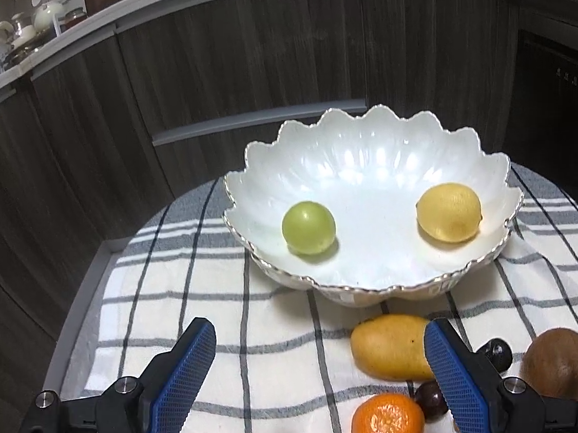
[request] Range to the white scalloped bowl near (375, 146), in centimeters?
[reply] 38 centimeters
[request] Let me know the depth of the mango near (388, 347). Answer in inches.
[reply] 8 inches
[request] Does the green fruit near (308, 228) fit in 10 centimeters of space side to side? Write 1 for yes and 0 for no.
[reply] 1
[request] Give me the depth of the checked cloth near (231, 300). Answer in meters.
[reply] 0.28 meters
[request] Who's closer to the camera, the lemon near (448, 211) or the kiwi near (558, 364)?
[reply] The kiwi
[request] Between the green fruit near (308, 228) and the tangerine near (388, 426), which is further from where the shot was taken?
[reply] The green fruit
